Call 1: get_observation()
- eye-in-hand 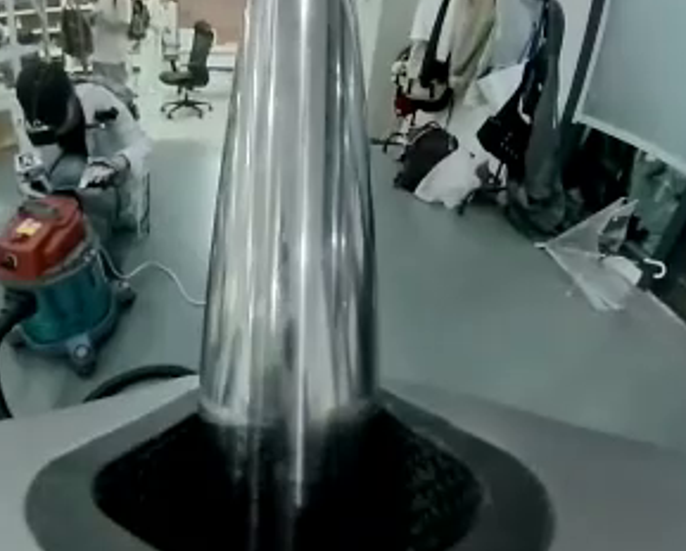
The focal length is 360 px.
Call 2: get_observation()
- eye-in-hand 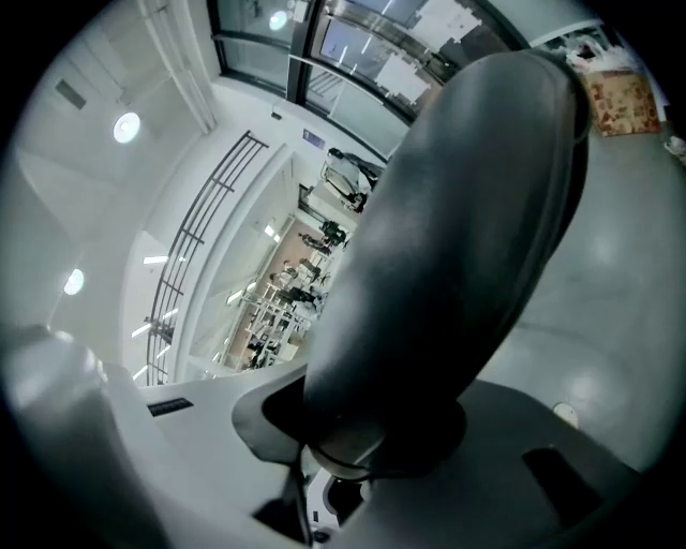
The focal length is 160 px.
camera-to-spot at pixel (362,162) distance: 2.39 meters
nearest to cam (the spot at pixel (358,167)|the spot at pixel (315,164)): The spot at pixel (358,167)
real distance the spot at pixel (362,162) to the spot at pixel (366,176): 0.25 meters
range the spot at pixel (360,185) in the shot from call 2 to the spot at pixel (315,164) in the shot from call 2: 1.48 meters
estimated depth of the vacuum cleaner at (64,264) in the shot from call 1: 0.81 meters
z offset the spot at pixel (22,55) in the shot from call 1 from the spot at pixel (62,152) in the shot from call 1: 0.62 meters
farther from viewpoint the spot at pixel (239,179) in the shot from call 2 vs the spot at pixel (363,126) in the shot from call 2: The spot at pixel (239,179) in the shot from call 2
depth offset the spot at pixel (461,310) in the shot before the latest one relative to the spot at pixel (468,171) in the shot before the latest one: -0.68 meters
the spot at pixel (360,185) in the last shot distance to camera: 2.70 meters
